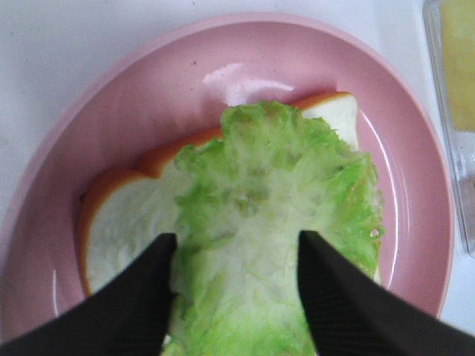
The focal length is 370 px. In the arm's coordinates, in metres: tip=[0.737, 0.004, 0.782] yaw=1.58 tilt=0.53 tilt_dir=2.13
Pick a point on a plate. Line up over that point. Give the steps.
Plate: at (168, 92)
Going straight down, the gripper lands at: (214, 242)
Offset right in the picture: about -0.009 m
Offset up in the picture: about 0.057 m
Picture right, in the arm's axes = (cos(yaw), sin(yaw)) = (cos(1.58), sin(1.58)) = (-0.009, 1.000)
Picture up, in the arm's axes = (-sin(yaw), cos(yaw)) = (-1.000, -0.009)
Move = offset right * picture right + offset up * picture up = -0.009 * (-0.009, 1.000) + 0.057 * (-1.000, -0.009) = (-0.057, -0.010) m
Target = tip + move = (0.737, 0.004) + (-0.057, -0.010) = (0.680, -0.006) m
Distance to move = sqrt((-0.057)^2 + (-0.010)^2) = 0.058 m
Lined up already (within 0.02 m)? 0.058 >= 0.02, so no
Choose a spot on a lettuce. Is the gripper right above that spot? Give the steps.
Lettuce: at (280, 176)
Going straight down, the gripper lands at: (214, 242)
Offset right in the picture: about 0.031 m
Offset up in the picture: about 0.024 m
Picture right, in the arm's axes = (cos(yaw), sin(yaw)) = (cos(1.58), sin(1.58)) = (-0.009, 1.000)
Picture up, in the arm's axes = (-sin(yaw), cos(yaw)) = (-1.000, -0.009)
Move = offset right * picture right + offset up * picture up = 0.031 * (-0.009, 1.000) + 0.024 * (-1.000, -0.009) = (-0.024, 0.031) m
Target = tip + move = (0.737, 0.004) + (-0.024, 0.031) = (0.713, 0.035) m
Distance to move = sqrt((-0.024)^2 + 0.031^2) = 0.039 m
Lined up (within 0.02 m)? 0.039 >= 0.02, so no
